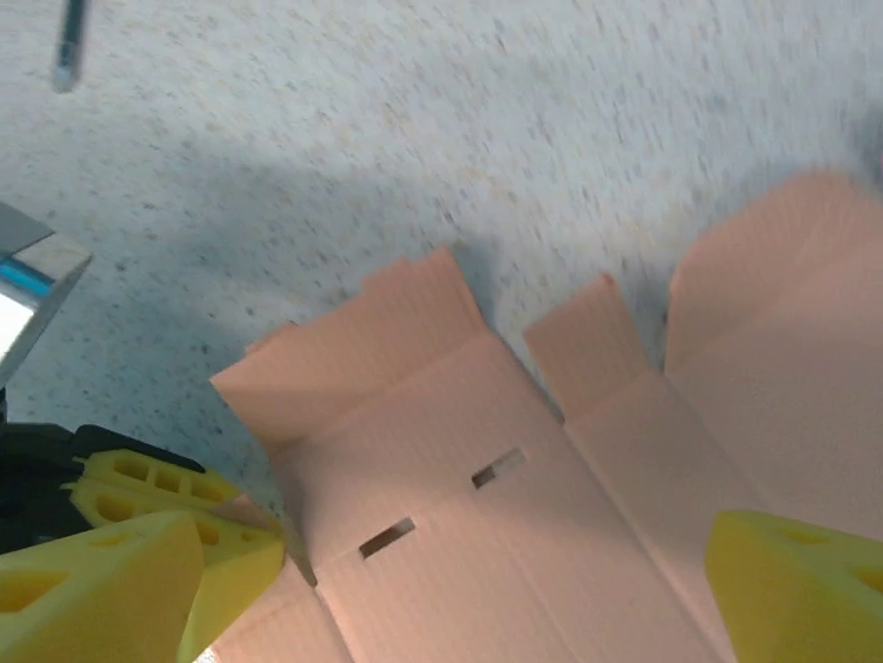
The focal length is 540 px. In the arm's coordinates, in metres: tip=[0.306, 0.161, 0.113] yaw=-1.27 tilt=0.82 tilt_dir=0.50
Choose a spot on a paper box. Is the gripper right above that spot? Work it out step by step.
Paper box: pixel (552, 470)
Going straight down, the gripper lands at: (514, 532)
Gap right in the image ≈ 0.015 m
Gap up in the image ≈ 0.021 m
Image right, in the arm's axes = (cos(yaw), sin(yaw)) = (cos(-1.27), sin(-1.27)) = (0.296, -0.955)
Image up, in the arm's axes = (-sin(yaw), cos(yaw)) = (0.955, 0.296)
Move = gap right · image right + gap up · image up = 0.015 · (0.296, -0.955) + 0.021 · (0.955, 0.296) = (0.024, -0.008) m
New position = tip + move = (0.306, 0.161) + (0.024, -0.008) = (0.330, 0.153) m
Length of the move = √(0.024² + (-0.008)²) = 0.025 m
Lined up (within 0.02 m)? 0.025 ≥ 0.02, so no
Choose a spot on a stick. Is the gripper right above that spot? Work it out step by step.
Stick: pixel (66, 42)
Going straight down, the gripper lands at: (514, 532)
Gap right in the image ≈ -0.255 m
Gap up in the image ≈ 0.282 m
Image right, in the arm's axes = (cos(yaw), sin(yaw)) = (cos(-1.27), sin(-1.27)) = (0.296, -0.955)
Image up, in the arm's axes = (-sin(yaw), cos(yaw)) = (0.955, 0.296)
Move = gap right · image right + gap up · image up = -0.255 · (0.296, -0.955) + 0.282 · (0.955, 0.296) = (0.194, 0.327) m
New position = tip + move = (0.306, 0.161) + (0.194, 0.327) = (0.500, 0.488) m
Length of the move = √(0.194² + 0.327²) = 0.380 m
Lined up (within 0.02 m)? 0.380 ≥ 0.02, so no
